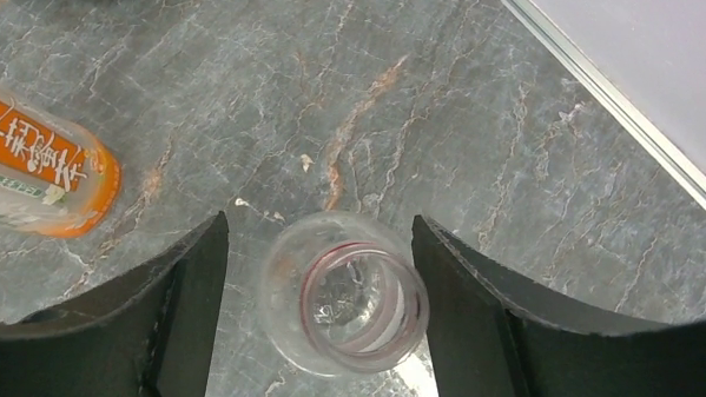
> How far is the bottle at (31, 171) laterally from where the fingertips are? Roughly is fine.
left 12 cm
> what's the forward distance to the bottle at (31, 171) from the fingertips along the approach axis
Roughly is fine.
approx. 4 cm
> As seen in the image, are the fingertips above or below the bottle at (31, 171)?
below
